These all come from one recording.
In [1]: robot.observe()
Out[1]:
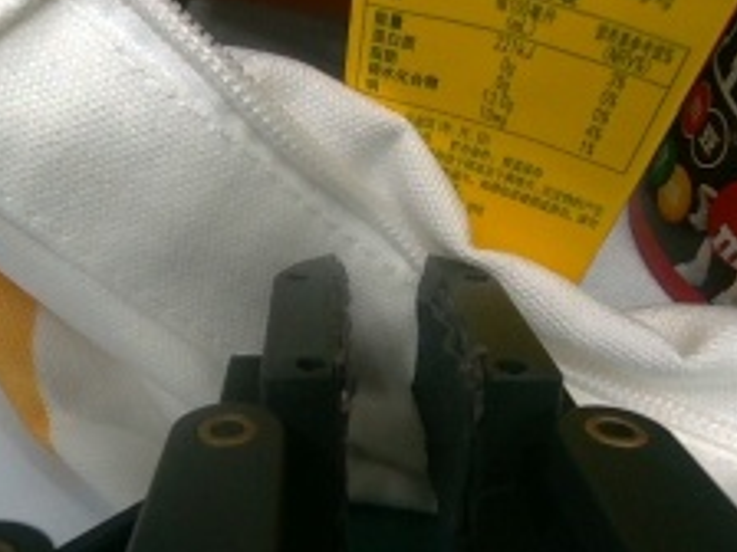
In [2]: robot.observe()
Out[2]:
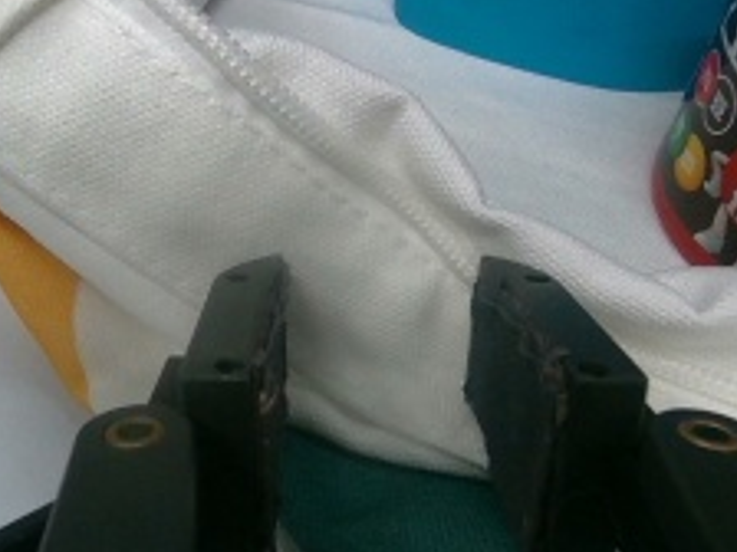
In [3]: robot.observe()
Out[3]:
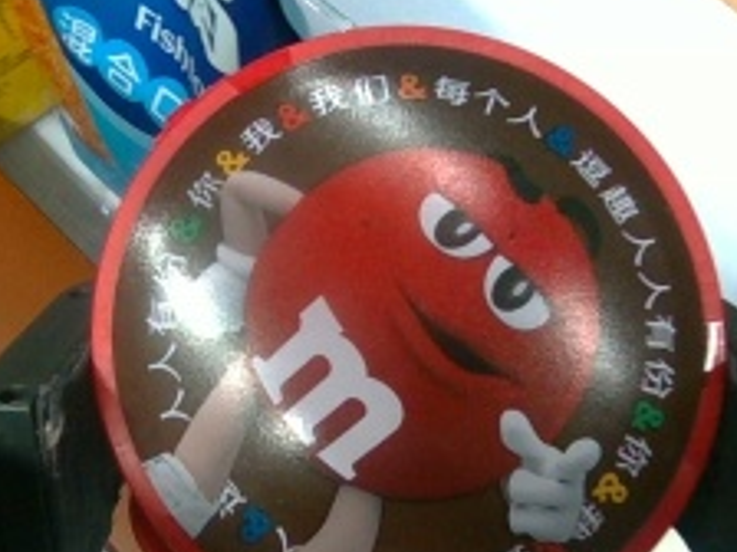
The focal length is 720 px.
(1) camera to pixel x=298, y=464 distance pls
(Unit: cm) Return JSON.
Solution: {"value_cm": 7.7}
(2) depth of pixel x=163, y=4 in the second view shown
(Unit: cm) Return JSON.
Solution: {"value_cm": 9.3}
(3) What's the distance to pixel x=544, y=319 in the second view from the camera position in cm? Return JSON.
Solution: {"value_cm": 7.8}
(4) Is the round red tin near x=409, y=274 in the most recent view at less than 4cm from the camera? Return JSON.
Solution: {"value": false}
